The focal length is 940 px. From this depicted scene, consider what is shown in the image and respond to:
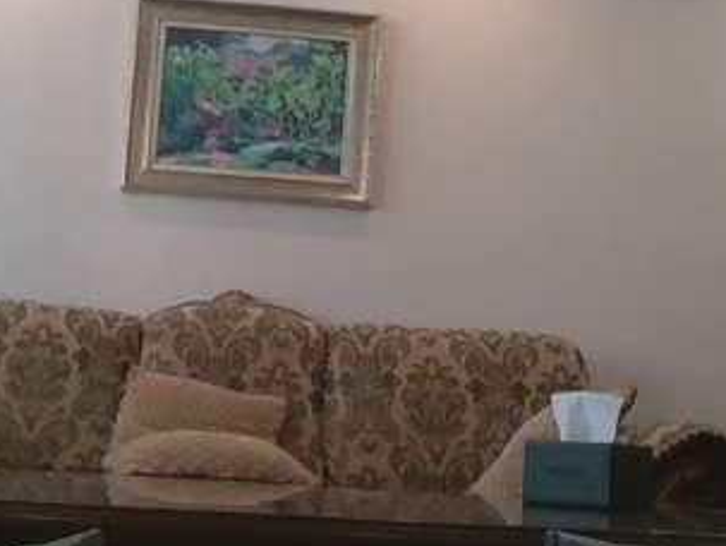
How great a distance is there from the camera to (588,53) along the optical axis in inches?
130.23

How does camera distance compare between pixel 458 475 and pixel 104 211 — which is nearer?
pixel 458 475

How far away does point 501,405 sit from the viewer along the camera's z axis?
2.661 m

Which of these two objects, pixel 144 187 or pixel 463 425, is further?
pixel 144 187

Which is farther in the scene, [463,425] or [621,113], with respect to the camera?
[621,113]

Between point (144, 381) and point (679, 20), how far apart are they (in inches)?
87.34

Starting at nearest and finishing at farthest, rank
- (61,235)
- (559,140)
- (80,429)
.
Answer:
1. (80,429)
2. (61,235)
3. (559,140)

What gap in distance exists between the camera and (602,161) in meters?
3.235

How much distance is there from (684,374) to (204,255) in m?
1.599

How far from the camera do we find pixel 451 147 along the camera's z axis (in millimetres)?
3168

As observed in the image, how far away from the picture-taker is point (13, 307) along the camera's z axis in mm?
2596

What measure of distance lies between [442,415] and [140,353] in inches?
34.23

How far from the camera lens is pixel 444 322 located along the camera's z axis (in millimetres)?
3045

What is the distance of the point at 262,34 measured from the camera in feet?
10.266

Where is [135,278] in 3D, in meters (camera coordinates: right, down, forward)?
(-0.721, 0.019, 2.924)

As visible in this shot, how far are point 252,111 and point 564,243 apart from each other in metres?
1.106

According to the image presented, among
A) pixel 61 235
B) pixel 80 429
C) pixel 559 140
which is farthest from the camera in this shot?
pixel 559 140

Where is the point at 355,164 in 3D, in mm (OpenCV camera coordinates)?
(-29, -352, 3098)

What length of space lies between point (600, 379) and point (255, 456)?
140.9cm

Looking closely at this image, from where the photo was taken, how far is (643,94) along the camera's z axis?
3306 millimetres

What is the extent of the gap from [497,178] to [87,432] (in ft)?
5.117

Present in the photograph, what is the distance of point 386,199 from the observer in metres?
3.099

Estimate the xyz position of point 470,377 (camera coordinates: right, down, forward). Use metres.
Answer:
(0.300, 0.298, 2.682)
